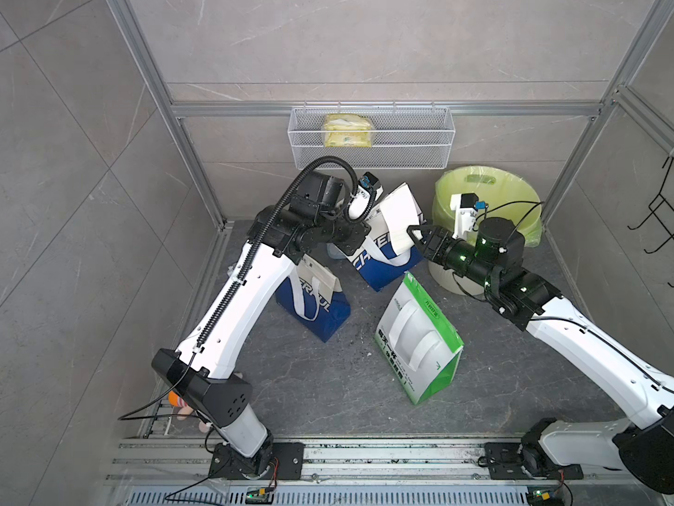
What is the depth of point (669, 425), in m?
0.39
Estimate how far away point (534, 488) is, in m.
0.73
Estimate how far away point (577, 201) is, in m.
1.09
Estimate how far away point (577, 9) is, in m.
0.77
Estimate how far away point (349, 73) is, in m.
0.88
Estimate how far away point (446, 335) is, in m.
0.67
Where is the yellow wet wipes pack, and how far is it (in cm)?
(340, 130), 88.8 cm
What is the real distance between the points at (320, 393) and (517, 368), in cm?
51.5
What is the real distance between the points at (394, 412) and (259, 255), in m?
0.57
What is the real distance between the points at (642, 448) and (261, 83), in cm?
103.4
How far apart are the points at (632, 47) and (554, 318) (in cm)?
76.9
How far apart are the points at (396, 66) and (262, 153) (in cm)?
47.3
